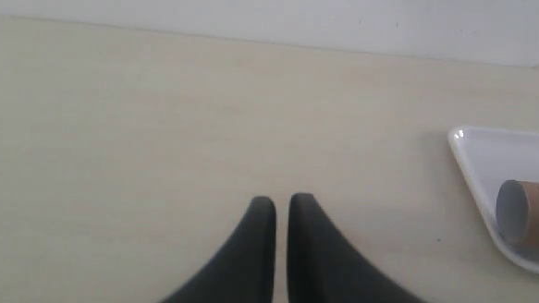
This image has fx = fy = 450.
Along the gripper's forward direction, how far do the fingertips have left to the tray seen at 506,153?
about 33.7 cm
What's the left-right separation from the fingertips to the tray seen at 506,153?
23.1 cm right
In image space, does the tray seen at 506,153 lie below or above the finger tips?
above
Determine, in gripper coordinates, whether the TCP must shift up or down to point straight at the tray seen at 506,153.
down
